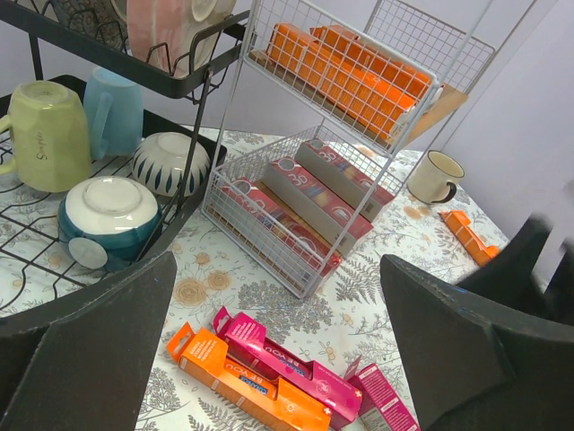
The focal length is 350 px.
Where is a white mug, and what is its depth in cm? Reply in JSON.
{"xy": [433, 181], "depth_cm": 73.4}
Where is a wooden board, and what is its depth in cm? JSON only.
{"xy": [451, 101], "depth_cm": 46.4}
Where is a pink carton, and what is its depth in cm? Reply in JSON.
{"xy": [242, 332], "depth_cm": 37.6}
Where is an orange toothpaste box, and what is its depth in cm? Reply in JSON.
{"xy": [275, 403], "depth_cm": 33.7}
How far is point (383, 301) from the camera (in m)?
0.526
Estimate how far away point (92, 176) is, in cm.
48.4
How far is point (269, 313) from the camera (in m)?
0.445
